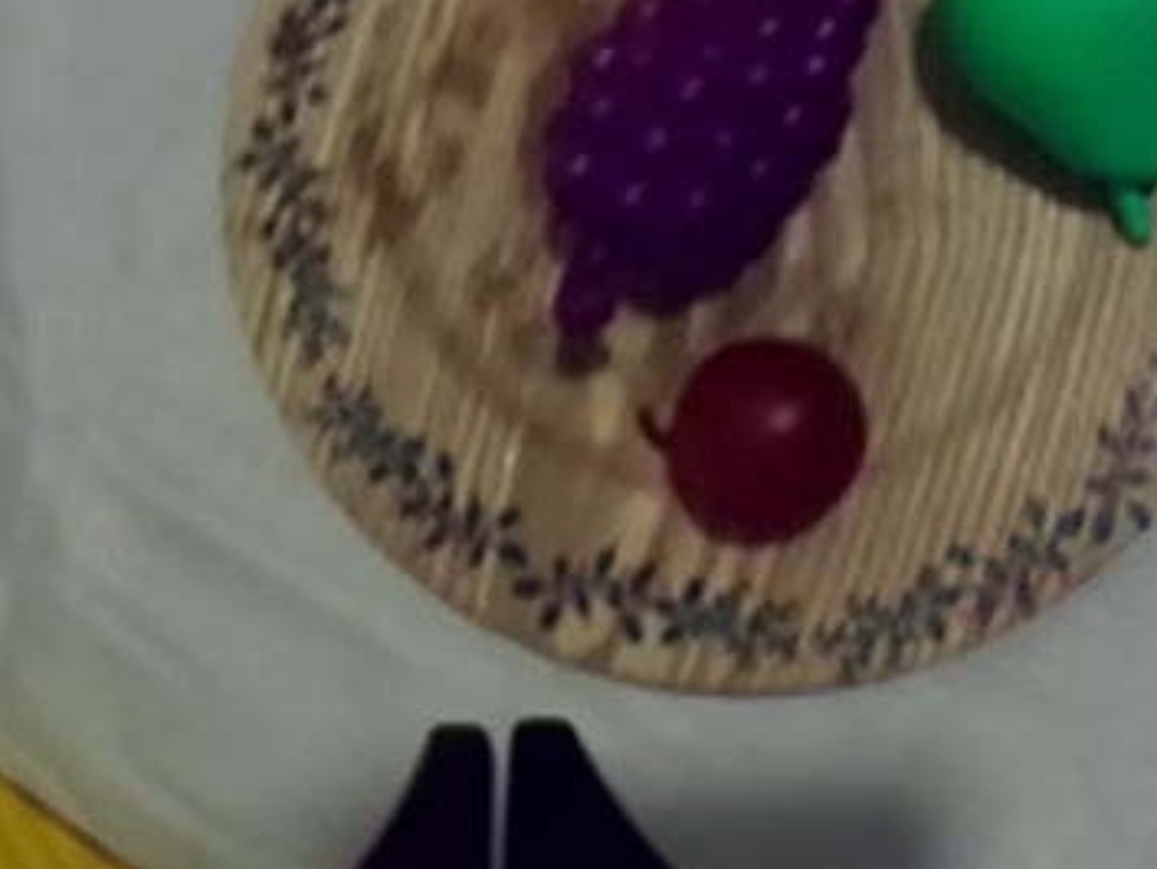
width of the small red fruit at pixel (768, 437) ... 6 cm
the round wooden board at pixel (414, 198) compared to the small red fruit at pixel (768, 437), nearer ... the small red fruit
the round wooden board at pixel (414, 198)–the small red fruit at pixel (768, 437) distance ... 14 cm
